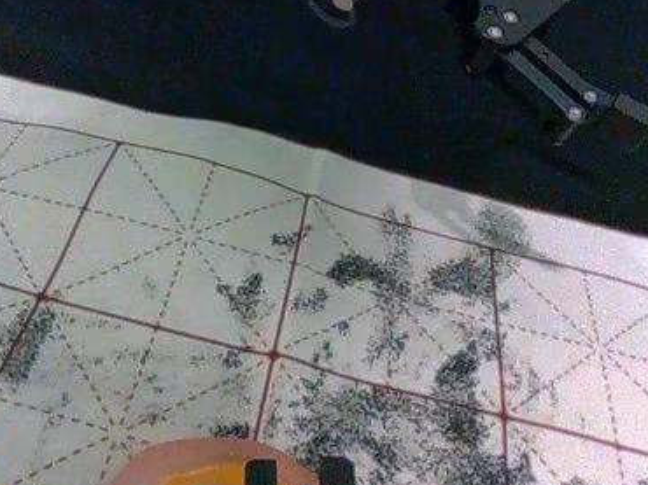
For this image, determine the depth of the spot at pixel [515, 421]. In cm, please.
29.1 cm
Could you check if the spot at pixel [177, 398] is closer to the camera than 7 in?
nope
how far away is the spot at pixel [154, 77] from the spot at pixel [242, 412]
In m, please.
0.216 m
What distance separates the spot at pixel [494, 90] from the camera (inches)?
18.5 in
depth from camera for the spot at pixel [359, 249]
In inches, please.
13.3 in
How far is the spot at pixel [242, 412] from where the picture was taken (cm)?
26.2 cm
